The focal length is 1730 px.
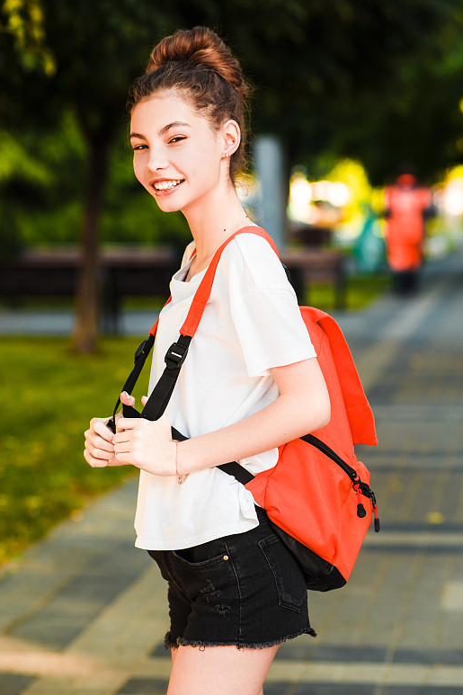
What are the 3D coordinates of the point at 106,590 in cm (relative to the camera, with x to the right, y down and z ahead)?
(-57, 112, 794)

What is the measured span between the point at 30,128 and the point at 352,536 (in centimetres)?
1732

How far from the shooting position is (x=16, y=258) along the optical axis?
27.6 m

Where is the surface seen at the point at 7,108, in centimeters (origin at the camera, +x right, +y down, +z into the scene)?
(-237, -253, 1829)

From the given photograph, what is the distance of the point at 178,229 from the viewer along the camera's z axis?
124 ft

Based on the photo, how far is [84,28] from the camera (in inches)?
510

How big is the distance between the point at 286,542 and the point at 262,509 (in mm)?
81

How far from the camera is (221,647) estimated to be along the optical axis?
10.6ft

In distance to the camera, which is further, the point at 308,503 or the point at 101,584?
the point at 101,584

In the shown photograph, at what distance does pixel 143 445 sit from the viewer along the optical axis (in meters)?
3.13

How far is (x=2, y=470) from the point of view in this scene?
11.3 m

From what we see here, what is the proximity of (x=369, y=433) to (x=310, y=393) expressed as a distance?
392 mm

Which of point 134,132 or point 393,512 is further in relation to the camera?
point 393,512

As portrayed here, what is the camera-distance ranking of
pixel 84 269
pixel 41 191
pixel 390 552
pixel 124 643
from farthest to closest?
pixel 41 191 > pixel 84 269 > pixel 390 552 > pixel 124 643

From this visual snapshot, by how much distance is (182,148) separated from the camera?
332cm

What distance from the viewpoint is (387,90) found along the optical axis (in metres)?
22.3

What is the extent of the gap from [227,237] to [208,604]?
71 cm

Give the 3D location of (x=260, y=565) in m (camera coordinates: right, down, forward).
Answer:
(0.05, 0.41, 3.28)

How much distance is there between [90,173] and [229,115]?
16542 millimetres

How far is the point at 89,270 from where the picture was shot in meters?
19.5

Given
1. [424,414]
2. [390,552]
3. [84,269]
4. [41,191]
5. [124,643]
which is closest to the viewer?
[124,643]

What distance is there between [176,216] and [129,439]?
33914mm

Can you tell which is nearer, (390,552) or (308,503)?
(308,503)
